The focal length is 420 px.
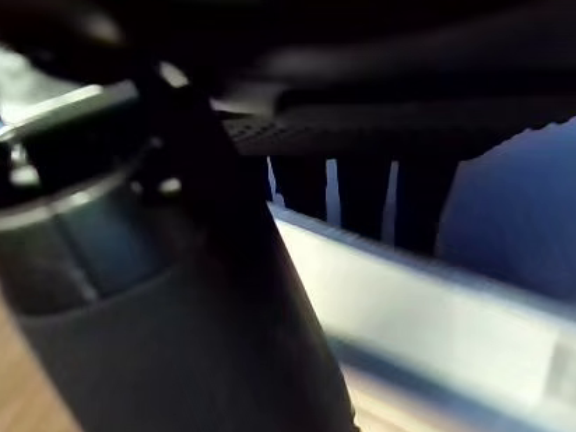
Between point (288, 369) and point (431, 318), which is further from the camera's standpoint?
point (431, 318)

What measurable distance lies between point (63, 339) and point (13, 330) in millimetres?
267

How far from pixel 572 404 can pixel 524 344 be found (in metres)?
0.01

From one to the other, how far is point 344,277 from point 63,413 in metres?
0.29

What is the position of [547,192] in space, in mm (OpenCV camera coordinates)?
(97, -9, 146)

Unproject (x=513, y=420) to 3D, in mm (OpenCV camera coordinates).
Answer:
(40, 36, 67)

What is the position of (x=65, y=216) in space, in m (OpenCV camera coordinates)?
(-0.022, 0.000, 0.047)

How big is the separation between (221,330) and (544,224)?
0.15m

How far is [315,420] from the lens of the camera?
0.06 meters

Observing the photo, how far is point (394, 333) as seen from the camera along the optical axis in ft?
0.28

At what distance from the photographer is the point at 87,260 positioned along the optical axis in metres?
0.05

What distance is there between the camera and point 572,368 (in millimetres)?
68

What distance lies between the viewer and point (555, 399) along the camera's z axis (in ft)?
0.22

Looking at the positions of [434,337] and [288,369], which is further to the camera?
[434,337]

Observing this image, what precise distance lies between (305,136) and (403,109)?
0.075ft

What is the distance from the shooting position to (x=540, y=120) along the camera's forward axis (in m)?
0.06

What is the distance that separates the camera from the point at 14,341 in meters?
0.28

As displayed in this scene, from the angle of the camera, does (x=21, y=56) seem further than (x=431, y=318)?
No

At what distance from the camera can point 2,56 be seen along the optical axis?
57 mm

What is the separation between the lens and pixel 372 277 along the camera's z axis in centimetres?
9.3

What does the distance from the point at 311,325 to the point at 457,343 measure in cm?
3.6
